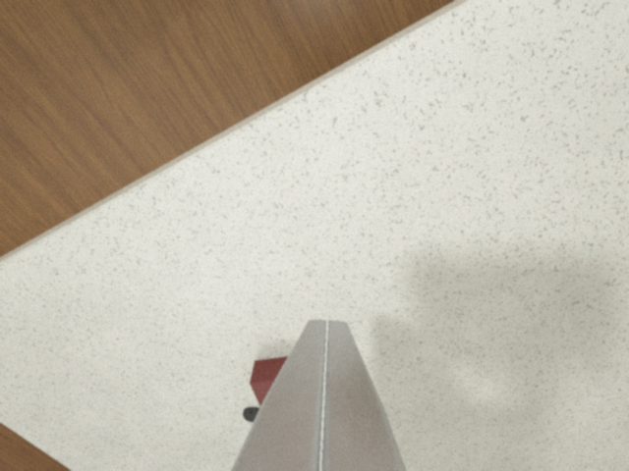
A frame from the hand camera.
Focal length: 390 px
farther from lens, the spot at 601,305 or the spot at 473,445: spot at 473,445
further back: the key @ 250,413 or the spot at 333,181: key @ 250,413
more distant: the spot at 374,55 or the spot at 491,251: spot at 491,251
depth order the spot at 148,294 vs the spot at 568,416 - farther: spot at 568,416
